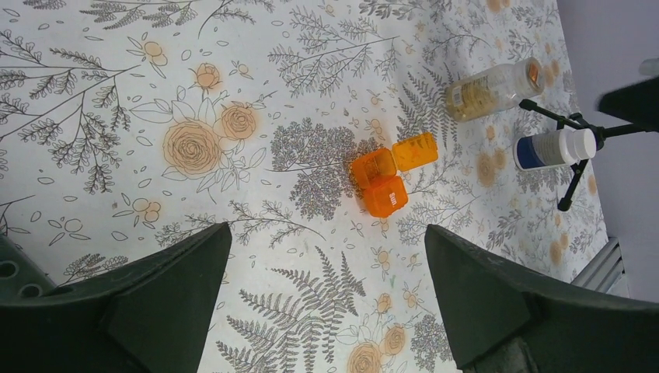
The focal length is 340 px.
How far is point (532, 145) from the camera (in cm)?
46.7
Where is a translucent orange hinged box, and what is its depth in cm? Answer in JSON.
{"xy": [378, 165], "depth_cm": 31.4}
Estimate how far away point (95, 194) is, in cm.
20.2
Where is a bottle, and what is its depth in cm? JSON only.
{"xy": [493, 91], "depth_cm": 35.7}
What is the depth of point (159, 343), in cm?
8.9
